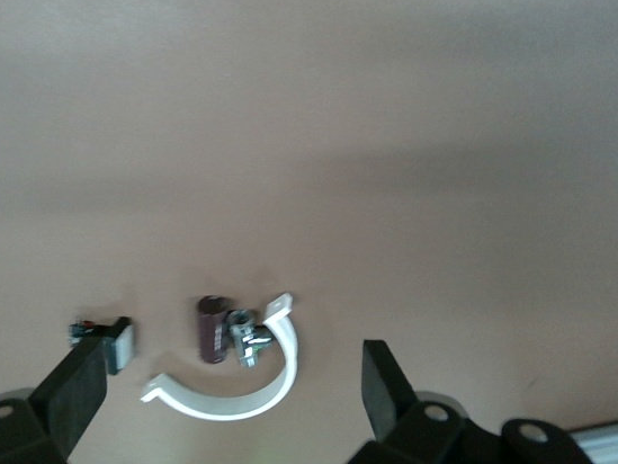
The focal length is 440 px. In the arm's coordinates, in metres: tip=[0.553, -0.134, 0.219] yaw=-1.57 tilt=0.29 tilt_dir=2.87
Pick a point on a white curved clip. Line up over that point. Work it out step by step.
White curved clip: at (196, 404)
Spot straight below the gripper: (268, 177)
Error right in the image ≈ -0.080 m
Error up in the image ≈ -0.255 m
Image right, in the arm's axes = (cos(yaw), sin(yaw)) = (cos(-1.57), sin(-1.57)) = (0.001, -1.000)
Image up, in the arm's axes = (-sin(yaw), cos(yaw)) = (1.000, 0.001)
Move = error right × image right + error up × image up = -0.080 × (0.001, -1.000) + (-0.255) × (1.000, 0.001) = (-0.255, 0.080) m
Target = tip + move = (0.553, -0.134) + (-0.255, 0.080) = (0.298, -0.054) m
Length of the move = √((-0.255)² + 0.080²) = 0.267 m
Lined up before the move (within 0.02 m)? 0.267 ≥ 0.02, so no
